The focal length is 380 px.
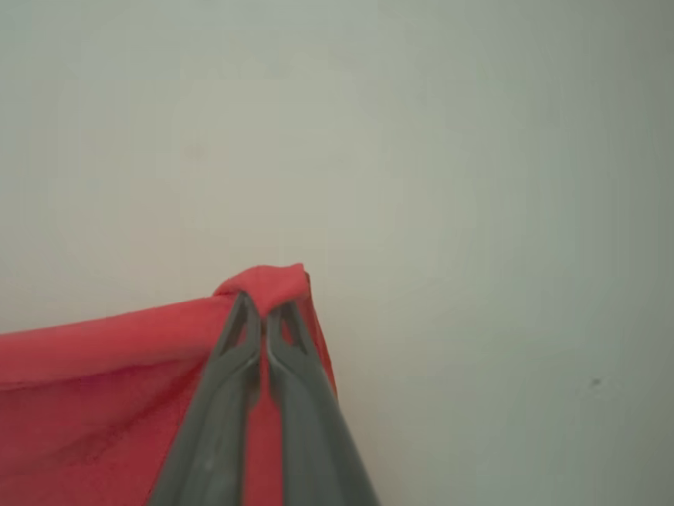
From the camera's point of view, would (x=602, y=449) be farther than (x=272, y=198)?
Yes

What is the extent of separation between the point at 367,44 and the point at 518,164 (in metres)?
0.12

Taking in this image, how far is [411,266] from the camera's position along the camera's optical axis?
0.26 meters

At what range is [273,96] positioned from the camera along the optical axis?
24.4 centimetres

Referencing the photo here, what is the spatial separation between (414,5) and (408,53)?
0.094 feet

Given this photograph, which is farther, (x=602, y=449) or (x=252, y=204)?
(x=602, y=449)

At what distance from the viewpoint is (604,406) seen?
0.902 ft

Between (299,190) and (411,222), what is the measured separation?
0.247ft

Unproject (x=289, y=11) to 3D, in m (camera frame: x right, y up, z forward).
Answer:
(-0.030, 0.152, 0.247)

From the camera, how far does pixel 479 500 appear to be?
0.28 metres

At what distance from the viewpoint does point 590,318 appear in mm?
266

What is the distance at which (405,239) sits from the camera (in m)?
0.26

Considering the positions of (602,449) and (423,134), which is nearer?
(423,134)

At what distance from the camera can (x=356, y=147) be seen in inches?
9.81

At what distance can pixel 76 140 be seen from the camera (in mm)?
242

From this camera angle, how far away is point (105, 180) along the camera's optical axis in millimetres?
244

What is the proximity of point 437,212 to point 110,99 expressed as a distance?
0.23 meters

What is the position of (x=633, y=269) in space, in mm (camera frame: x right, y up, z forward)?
(187, -12, 262)

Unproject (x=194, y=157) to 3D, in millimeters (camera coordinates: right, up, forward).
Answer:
(-94, 64, 246)

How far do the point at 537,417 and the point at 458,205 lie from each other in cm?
16.1
